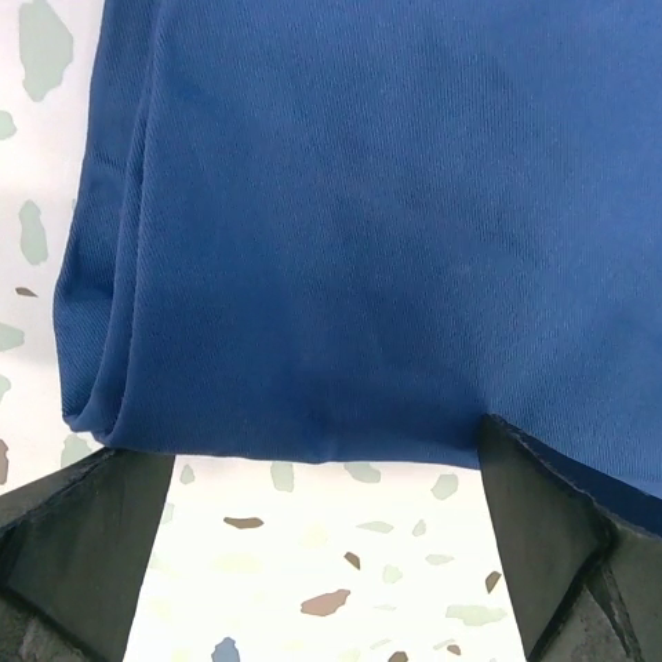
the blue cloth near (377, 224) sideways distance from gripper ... Right by 1.4 cm
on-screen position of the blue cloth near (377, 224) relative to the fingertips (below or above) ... Above
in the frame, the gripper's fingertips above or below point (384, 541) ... Above
